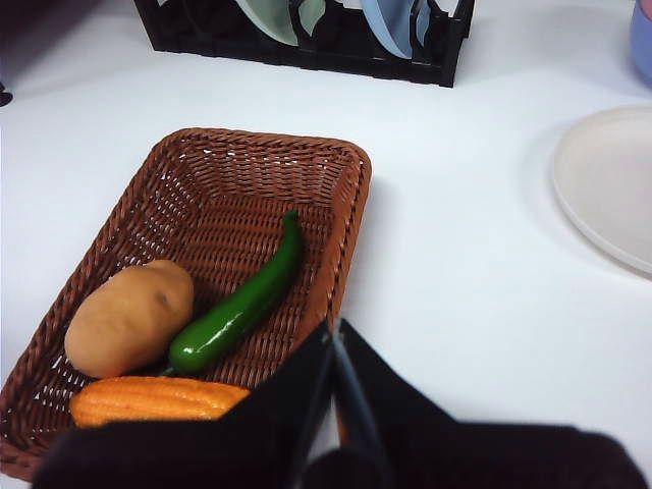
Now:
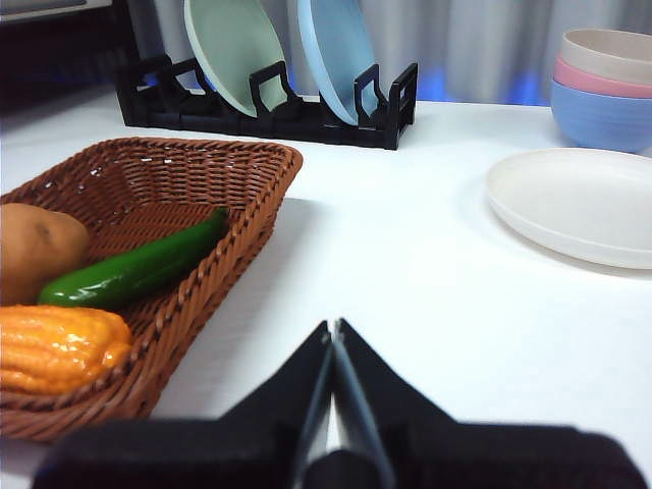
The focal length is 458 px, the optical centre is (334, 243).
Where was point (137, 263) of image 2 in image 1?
[242, 310]
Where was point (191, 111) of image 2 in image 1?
[222, 30]
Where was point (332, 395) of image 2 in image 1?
on the gripper
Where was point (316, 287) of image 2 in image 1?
[392, 301]
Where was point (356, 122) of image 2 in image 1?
[409, 57]
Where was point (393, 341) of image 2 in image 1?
[467, 367]
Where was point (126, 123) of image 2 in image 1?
[155, 48]
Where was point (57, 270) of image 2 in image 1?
[179, 326]
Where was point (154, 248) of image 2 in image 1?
[252, 290]
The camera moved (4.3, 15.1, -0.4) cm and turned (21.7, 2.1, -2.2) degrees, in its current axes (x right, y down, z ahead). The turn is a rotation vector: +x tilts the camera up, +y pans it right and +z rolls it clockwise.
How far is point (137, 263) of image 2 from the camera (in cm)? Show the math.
Match in image 1: (242, 310)
Lens distortion: small
Corrected for the turn = (242, 310) rotated by (-21.7, -2.1, 2.2) degrees = (203, 504)
Parallax in y = 504 - 263 = 241 px
Pixels from centre = 504 - 243 = 261 px
Depth = (focal length * move down - pixels from centre * move ahead) / parallax = (458 * 15.1 - 261 * (-0.4)) / 241 = (6915.8 - (-104.4)) / 241 = 7020.2 / 241 = 29.1 cm
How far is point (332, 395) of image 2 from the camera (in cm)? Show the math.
Match in image 1: it moves with the camera, so can't triangulate
Estimated depth: about 11.8 cm
